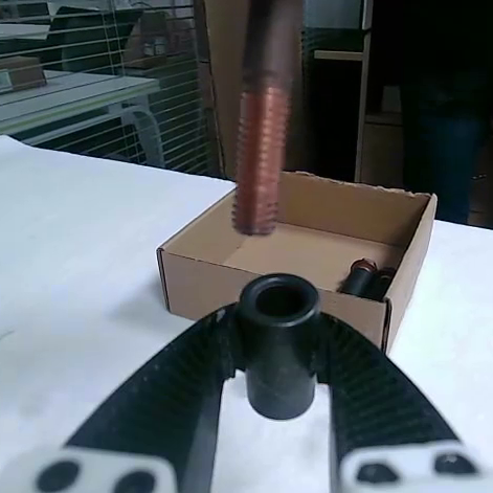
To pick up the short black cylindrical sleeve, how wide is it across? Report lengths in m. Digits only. 0.017
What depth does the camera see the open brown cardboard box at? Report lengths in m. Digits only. 0.303
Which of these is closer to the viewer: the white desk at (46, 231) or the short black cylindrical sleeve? short black cylindrical sleeve
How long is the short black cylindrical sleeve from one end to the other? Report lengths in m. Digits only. 0.043
